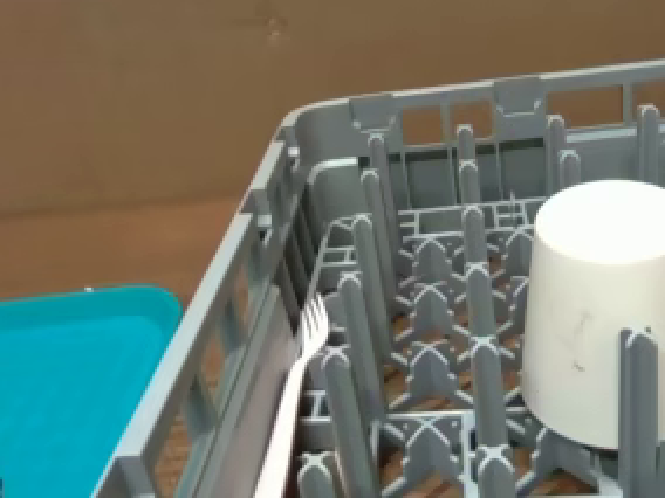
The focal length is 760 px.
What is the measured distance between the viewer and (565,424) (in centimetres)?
29.8

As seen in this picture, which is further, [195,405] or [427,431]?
[427,431]

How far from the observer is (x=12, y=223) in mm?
691

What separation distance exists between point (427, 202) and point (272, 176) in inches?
5.65

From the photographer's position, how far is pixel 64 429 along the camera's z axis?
1.361 ft

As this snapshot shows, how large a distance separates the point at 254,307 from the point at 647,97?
0.311 m

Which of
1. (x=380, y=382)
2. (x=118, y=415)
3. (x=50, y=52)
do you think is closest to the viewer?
(x=380, y=382)

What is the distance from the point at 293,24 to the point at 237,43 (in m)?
0.048

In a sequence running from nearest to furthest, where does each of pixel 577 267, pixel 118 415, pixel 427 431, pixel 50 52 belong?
pixel 577 267 < pixel 427 431 < pixel 118 415 < pixel 50 52

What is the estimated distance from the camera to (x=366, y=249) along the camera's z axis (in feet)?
1.328

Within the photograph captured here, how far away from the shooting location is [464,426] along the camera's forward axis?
0.338 m

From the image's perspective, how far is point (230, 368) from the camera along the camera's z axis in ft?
1.047

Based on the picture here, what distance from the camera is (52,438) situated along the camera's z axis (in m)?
0.410

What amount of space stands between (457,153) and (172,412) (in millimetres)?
297

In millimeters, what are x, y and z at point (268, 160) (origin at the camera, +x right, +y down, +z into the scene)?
(-36, -51, 436)

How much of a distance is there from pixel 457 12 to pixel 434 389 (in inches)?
12.41

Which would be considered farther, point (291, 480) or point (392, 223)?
point (392, 223)

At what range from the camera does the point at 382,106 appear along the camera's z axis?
1.635ft

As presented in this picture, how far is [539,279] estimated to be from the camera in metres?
0.293

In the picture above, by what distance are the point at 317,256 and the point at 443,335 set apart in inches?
4.37

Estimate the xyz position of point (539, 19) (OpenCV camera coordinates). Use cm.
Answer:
(15.6, -17.2, 55.6)

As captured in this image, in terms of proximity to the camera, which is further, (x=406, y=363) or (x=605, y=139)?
(x=605, y=139)

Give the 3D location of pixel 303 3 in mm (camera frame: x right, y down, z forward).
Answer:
(-22, -188, 574)
